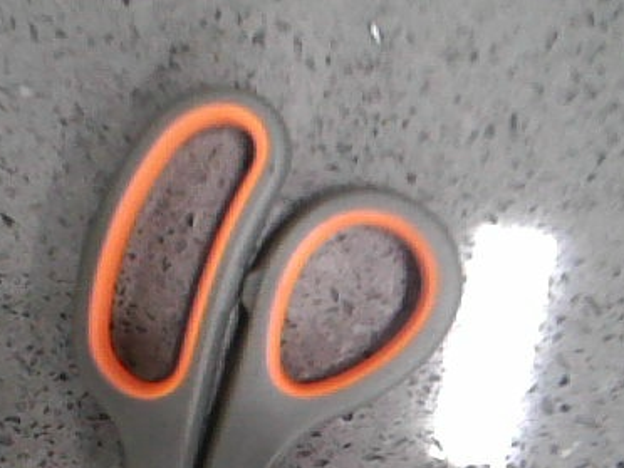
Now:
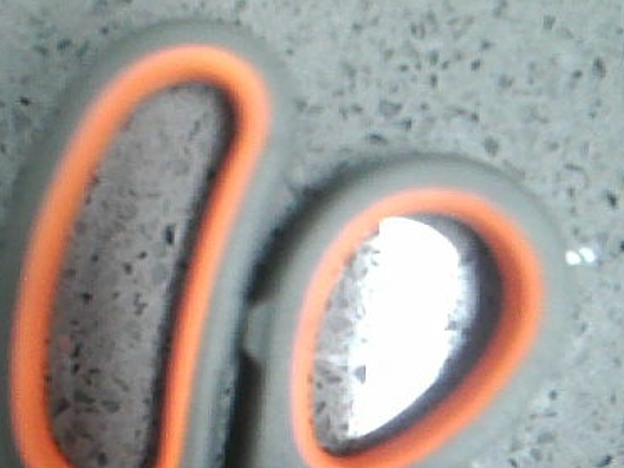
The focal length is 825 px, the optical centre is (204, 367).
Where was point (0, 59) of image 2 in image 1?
[93, 100]
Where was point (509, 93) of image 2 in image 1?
[426, 143]
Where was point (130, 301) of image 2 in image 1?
[161, 261]
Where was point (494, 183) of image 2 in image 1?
[402, 200]
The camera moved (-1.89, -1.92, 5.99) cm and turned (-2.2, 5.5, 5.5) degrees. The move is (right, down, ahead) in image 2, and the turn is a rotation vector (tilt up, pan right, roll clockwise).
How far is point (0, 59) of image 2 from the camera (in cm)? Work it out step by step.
In image 1: (93, 100)
Lens distortion: small
With the camera's turn undone = (93, 100) rotated by (2.2, -5.5, -5.5) degrees = (-19, 75)
Parallax in x = -19 − 0 = -19 px
Pixels from centre = -19 − 204 = -223 px
Depth = (focal length × move right − pixels from centre × move ahead) / parallax = (825 × (-1.89) − (-223) × 5.99) / (-19) = (-1559.25 − (-1335.77)) / (-19) = -223.48 / (-19) = 11.8 cm
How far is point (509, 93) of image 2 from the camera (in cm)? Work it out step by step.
In image 1: (426, 143)
Lens distortion: small
With the camera's turn undone = (426, 143) rotated by (2.2, -5.5, -5.5) degrees = (322, 97)
Parallax in x = 322 − 509 = -187 px
Pixels from centre = 322 − 204 = 118 px
Depth = (focal length × move right − pixels from centre × move ahead) / parallax = (825 × (-1.89) − 118 × 5.99) / (-187) = (-1559.25 − 706.82) / (-187) = -2266.07 / (-187) = 12.1 cm
